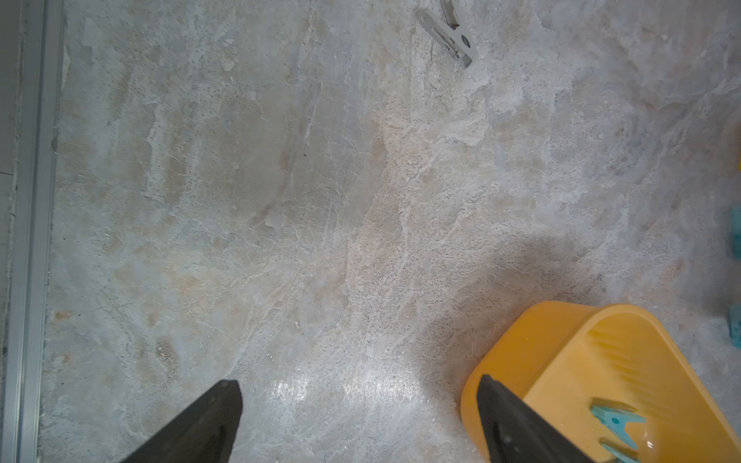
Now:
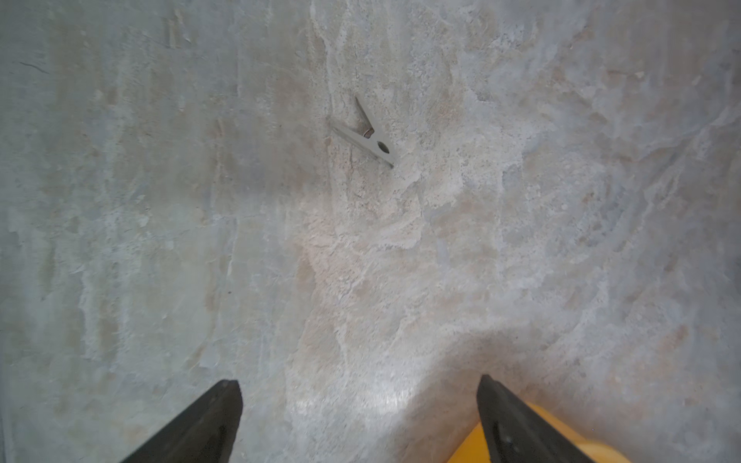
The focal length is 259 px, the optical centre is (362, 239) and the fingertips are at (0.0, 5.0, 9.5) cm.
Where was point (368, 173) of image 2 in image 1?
[445, 68]
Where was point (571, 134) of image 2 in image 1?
[611, 74]
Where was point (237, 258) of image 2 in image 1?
[316, 122]
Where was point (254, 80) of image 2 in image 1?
out of view
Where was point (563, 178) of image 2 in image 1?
[601, 110]
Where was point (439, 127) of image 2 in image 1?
[508, 41]
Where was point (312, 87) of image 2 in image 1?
out of view
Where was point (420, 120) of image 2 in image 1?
[493, 31]
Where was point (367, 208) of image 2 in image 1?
[440, 100]
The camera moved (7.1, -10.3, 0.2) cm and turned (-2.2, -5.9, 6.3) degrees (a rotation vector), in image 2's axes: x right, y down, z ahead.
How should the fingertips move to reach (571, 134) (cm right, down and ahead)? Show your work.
Same point in image 1: (611, 74)
Lens distortion: small
With the camera's turn undone = (611, 74) rotated by (2.2, 5.9, -6.3) degrees = (653, 7)
Disparity in y = 7 - 134 = -127 px
Pixels from centre = 7 - 239 = -232 px
Depth = (focal length * move down - pixels from centre * move ahead) / disparity = (259 * (-10.3) - (-232) * 0.2) / (-127) = (-2667.7 - (-46.4)) / (-127) = -2621.3 / (-127) = 20.6 cm
Right of the camera: about 16.7 cm
Down from the camera: about -7.9 cm
Offset = (right, down, depth) - fingertips = (16.7, -7.9, 20.6) - (0.0, 5.0, 9.5) = (16.7, -12.9, 11.1) cm
Between the fingers? no
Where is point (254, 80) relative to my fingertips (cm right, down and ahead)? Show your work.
Same point in image 1: out of view, so can't triangulate
Depth: about 19.3 cm
Right of the camera: about -8.0 cm
Down from the camera: about -11.2 cm
Offset = (right, down, depth) - fingertips = (-8.0, -11.2, 19.3) - (0.0, 5.0, 9.5) = (-8.0, -16.2, 9.8) cm
Between the fingers? no
